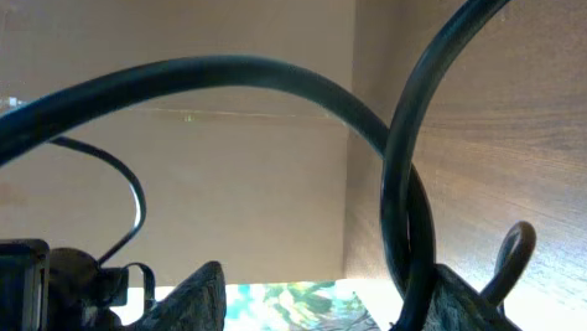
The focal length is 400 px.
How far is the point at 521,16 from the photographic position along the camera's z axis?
38.0cm

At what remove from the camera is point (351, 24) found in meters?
0.936

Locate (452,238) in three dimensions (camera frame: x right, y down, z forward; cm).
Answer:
(20.6, 9.4, 51.0)

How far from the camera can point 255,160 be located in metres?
0.942

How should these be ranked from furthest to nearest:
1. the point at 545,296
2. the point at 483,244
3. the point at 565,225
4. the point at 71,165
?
1. the point at 71,165
2. the point at 483,244
3. the point at 545,296
4. the point at 565,225

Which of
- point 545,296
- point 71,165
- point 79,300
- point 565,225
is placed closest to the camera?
point 79,300

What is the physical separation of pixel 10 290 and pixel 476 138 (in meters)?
0.445

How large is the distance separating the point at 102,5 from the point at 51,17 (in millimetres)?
102

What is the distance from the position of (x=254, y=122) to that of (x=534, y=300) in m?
0.684

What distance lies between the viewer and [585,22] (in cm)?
30.6

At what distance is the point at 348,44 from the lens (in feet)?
3.087

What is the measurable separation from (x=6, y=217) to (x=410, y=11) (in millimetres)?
889

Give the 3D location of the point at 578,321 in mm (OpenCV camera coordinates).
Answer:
(234, 128, 317)

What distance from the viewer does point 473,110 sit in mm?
462

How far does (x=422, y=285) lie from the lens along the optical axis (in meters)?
0.089

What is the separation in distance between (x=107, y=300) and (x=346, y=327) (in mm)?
2647

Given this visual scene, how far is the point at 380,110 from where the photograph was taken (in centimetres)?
76.8

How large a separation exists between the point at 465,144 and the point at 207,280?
1.509 feet

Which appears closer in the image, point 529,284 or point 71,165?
point 529,284

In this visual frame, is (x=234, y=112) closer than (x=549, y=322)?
No

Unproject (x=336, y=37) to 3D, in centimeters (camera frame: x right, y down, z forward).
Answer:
(10.3, -30.3, 93.5)

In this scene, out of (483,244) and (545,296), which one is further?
(483,244)

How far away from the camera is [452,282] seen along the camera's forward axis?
80mm
